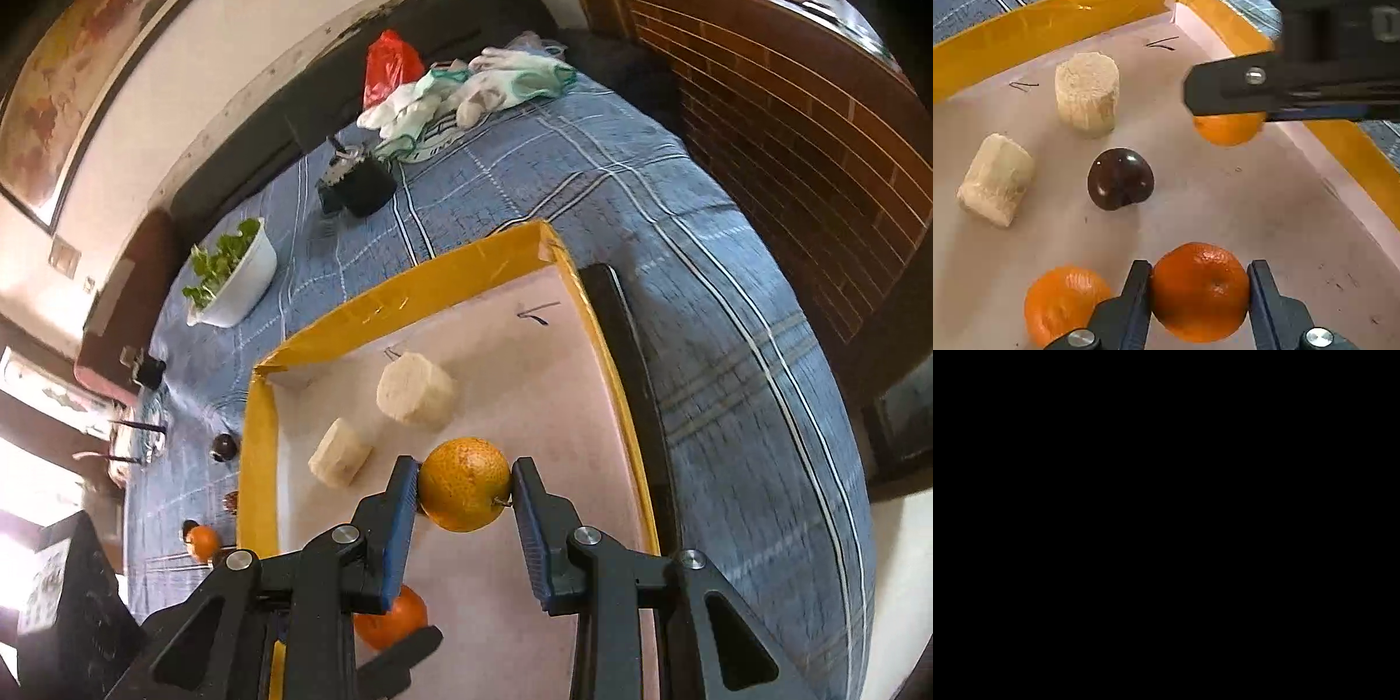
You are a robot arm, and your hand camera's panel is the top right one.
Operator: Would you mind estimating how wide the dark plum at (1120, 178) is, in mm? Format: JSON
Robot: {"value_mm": 29}
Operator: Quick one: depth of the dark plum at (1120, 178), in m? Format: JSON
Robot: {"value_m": 0.148}
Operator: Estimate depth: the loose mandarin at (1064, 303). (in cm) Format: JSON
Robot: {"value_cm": 11.0}
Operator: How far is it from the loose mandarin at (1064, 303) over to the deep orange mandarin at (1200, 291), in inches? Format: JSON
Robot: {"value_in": 1.9}
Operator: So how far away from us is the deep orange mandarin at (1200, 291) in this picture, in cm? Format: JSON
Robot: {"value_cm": 10.3}
